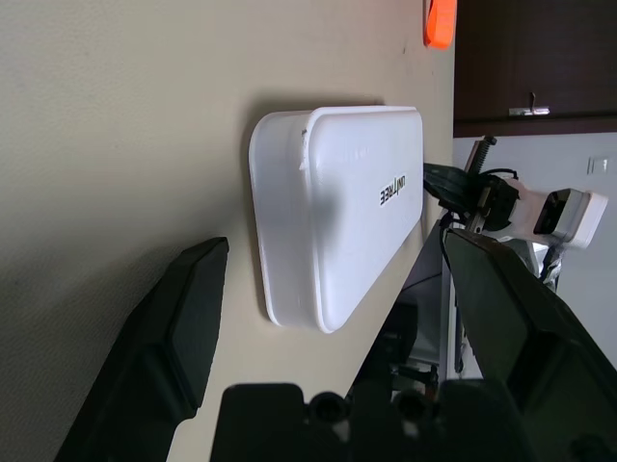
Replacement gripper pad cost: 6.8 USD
[request] 30 centimetres: is the case at (337, 213) farther than that from the camera? Return a boolean.
[reply] False
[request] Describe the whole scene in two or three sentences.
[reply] A white, rounded box with dark lettering on it stands on a pale beige surface, between the black jaws of a gripper. Part of an orange object shows at the top edge. In the background on the right are a white and black device, some cables, a light wall and a dark brown panel with a metal handle or latch.
[request] camera to the surface at (28, 98) distance pls
Report lengths in cm.
[reply] About 7.4 centimetres
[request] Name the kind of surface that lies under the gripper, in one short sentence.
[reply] It is a plain, pale beige tabletop-like surface.
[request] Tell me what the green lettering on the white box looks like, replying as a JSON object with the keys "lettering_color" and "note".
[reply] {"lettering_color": "black", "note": "The lettering on the white box is dark, not green."}
[request] i need the depth for the surface at (445, 409)
Report lengths in cm.
[reply] About 6.2 centimetres
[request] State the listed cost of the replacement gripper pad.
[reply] 6.8 USD
[request] What's the distance from my viewpoint to the surface at (467, 208) in cm?
[reply] About 44.8 centimetres
